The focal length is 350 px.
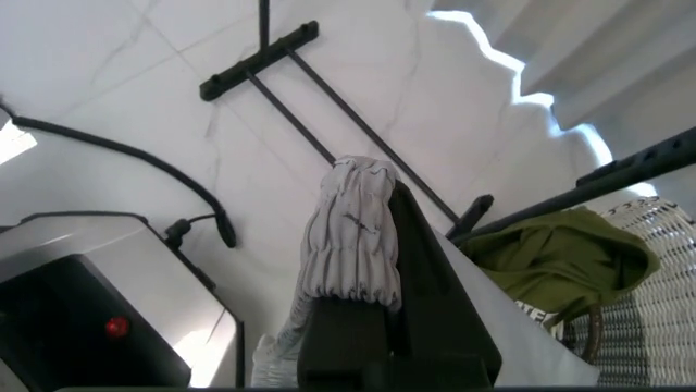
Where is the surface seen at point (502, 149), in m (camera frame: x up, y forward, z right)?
(0.141, 1.079, 0.484)

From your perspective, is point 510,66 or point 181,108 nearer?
point 181,108

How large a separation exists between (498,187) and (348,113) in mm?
492

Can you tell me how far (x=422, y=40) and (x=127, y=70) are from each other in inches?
34.45

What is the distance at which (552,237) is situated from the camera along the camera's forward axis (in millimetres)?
442

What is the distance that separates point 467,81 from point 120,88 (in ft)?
3.30

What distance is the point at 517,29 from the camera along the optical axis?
3.544 ft

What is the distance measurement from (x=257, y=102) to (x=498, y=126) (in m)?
0.74

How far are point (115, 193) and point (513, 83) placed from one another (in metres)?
1.21

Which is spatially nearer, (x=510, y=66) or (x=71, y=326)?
(x=71, y=326)

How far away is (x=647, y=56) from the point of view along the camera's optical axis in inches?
34.22

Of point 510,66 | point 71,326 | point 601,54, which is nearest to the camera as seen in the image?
point 71,326

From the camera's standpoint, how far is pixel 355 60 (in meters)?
1.06

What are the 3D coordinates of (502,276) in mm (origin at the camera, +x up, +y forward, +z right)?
(-109, 471, 211)

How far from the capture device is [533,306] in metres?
0.43

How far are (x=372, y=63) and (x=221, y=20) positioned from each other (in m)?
0.46

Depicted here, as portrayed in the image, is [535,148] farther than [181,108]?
Yes

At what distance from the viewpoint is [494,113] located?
111.6 cm

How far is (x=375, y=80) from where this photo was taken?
1.05 meters

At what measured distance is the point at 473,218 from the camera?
94.0cm

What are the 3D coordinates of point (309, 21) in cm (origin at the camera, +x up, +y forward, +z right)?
(51.0, 102.0, -11.0)

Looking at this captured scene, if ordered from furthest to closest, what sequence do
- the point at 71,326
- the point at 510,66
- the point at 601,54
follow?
the point at 510,66 > the point at 601,54 > the point at 71,326

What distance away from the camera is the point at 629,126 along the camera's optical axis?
1026 millimetres
